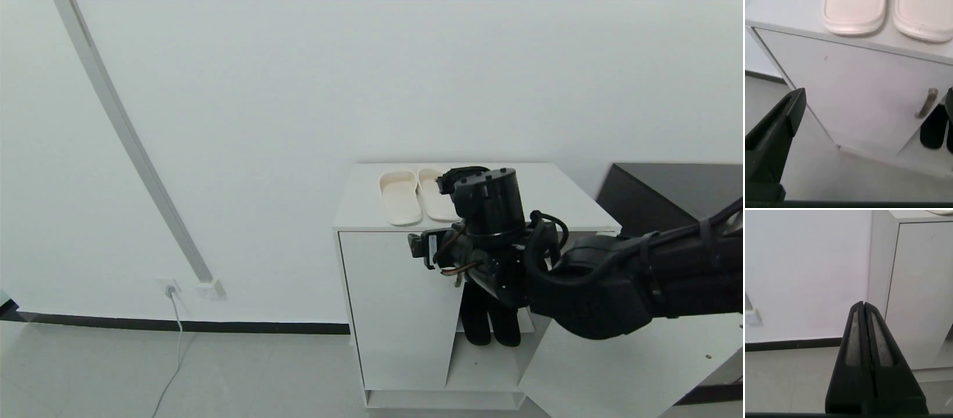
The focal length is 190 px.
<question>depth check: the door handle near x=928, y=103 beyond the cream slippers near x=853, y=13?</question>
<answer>yes</answer>
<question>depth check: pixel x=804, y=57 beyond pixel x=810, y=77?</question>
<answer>no</answer>
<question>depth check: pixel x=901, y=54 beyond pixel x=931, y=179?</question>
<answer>no</answer>
